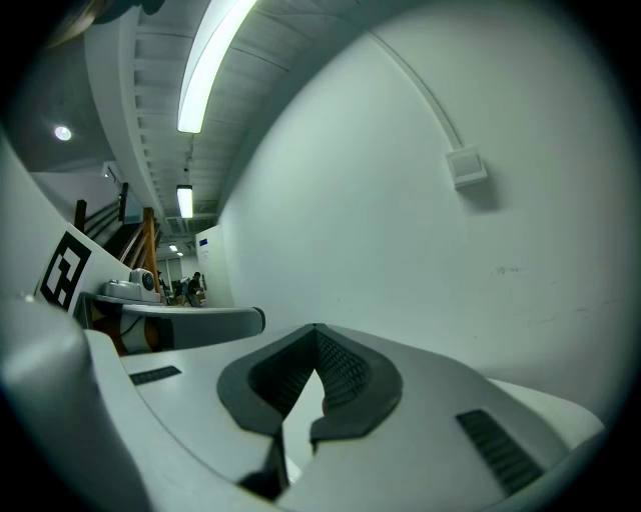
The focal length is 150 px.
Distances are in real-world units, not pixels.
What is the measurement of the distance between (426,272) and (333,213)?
1.352 ft

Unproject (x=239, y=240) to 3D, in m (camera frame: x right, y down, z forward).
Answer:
(-0.914, -0.131, 1.665)

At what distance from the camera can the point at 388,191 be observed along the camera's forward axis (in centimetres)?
44.4

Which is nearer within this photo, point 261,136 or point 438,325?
point 438,325

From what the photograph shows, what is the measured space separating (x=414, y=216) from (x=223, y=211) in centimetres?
272.3

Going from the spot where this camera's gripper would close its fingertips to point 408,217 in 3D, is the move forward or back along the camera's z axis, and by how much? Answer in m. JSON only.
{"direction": "forward", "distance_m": 0.305}

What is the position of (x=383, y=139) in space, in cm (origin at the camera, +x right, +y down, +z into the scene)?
(22.1, -38.0, 42.1)

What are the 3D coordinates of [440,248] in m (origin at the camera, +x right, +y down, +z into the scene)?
(0.339, -0.009, 0.354)

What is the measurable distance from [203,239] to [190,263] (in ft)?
6.437

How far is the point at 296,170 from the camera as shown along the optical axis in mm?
769

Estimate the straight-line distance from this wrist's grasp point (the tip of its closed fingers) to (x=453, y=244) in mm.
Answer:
435

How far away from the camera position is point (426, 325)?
0.390 m

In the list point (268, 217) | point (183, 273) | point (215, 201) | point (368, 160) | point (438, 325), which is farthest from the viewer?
point (183, 273)

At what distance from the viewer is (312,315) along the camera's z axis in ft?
2.611

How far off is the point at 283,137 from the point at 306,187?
1.519ft

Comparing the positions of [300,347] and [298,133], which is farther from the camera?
[298,133]

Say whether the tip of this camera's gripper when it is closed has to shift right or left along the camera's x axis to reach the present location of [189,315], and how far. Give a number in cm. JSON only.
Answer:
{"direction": "left", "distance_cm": 7.2}

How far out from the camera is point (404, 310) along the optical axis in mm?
444

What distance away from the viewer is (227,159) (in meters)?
1.702

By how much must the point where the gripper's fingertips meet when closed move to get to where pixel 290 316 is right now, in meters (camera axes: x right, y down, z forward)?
(-0.175, 0.388, 0.867)

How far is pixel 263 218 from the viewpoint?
3.682 feet

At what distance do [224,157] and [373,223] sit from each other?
2.168m

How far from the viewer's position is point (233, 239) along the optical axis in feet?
6.216

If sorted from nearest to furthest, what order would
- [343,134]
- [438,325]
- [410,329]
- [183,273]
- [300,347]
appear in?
[300,347], [438,325], [410,329], [343,134], [183,273]

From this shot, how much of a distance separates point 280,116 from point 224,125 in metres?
0.868

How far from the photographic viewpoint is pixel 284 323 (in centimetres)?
105.6

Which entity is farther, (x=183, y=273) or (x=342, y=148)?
(x=183, y=273)
